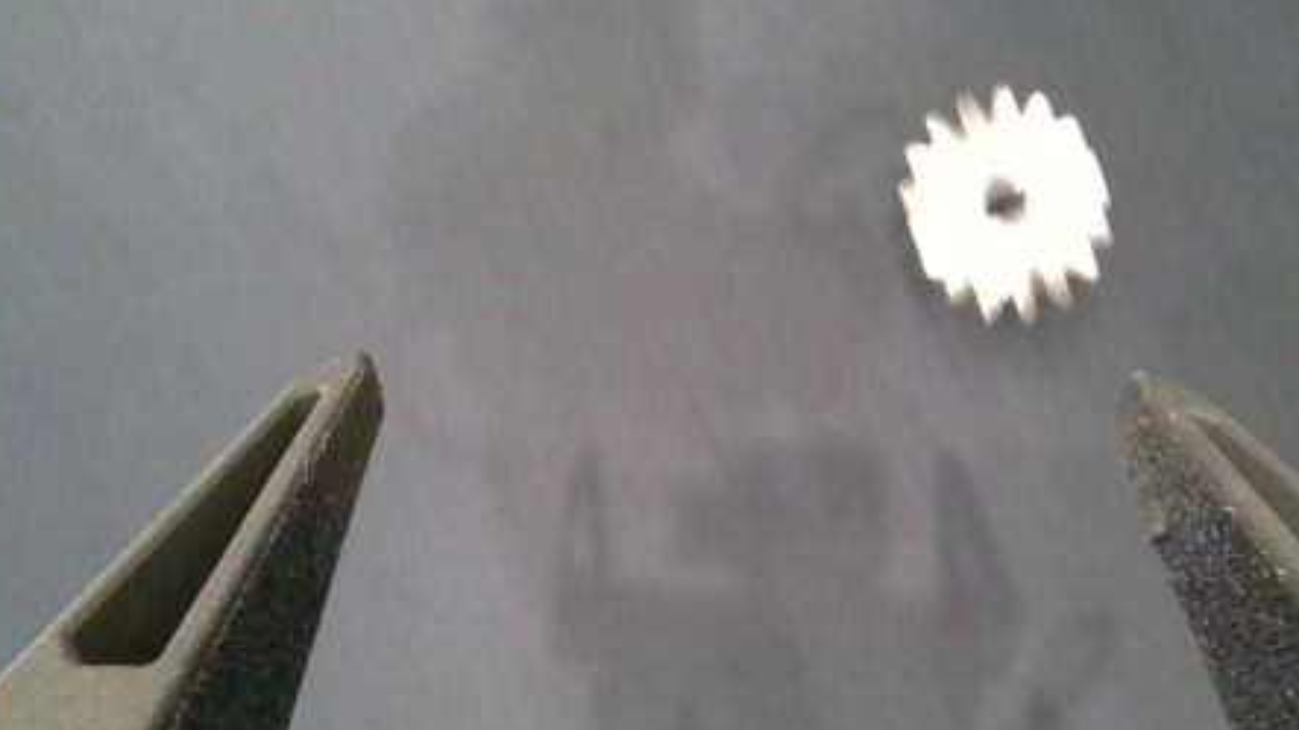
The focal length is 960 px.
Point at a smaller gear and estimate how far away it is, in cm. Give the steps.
Pixel: (1004, 189)
Endpoints: (913, 236), (1099, 173)
Apparent span = √((1099 − 913)² + (236 − 173)²) = 196 px
Real span ≈ 4.9 cm
Depth = focal length × real span ÷ apparent span = 960 × 4.9 ÷ 196 = 24.0 cm
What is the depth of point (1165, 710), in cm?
26.7
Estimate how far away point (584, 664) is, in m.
0.283
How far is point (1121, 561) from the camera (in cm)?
26.9
